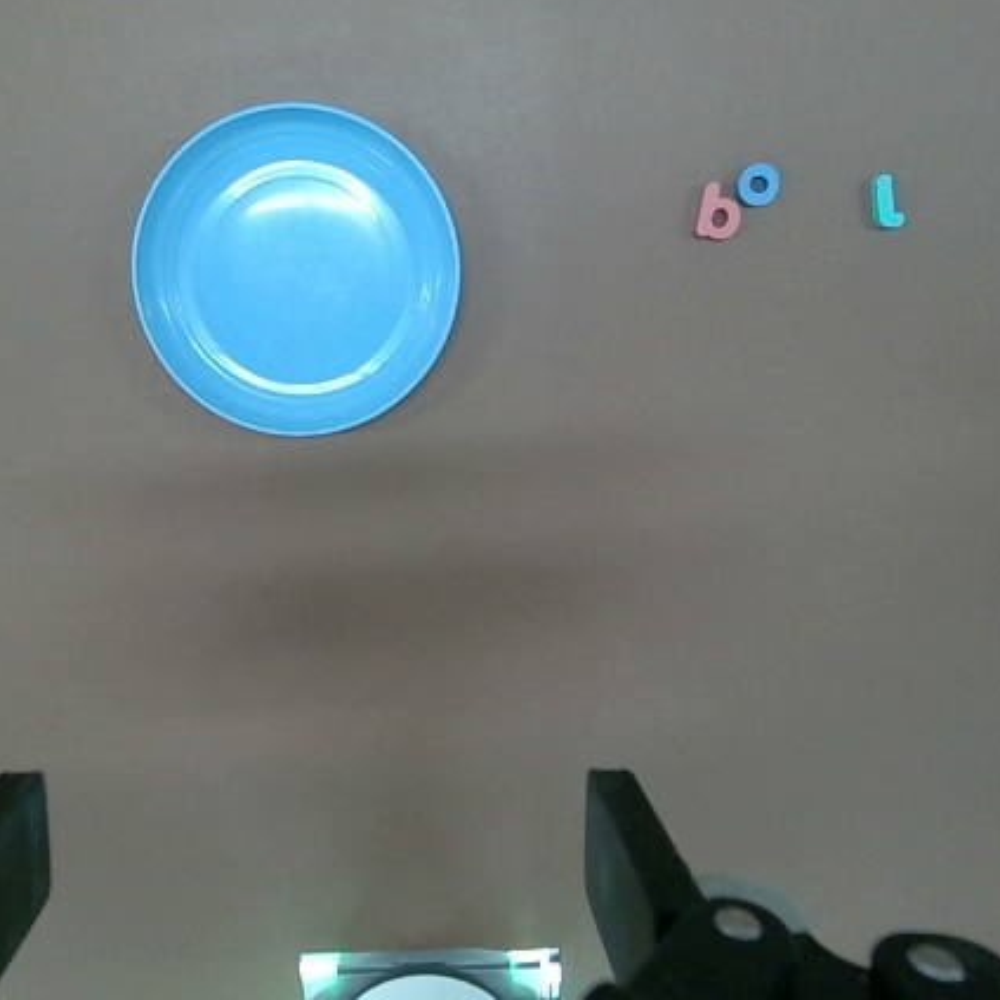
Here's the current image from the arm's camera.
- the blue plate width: 20cm
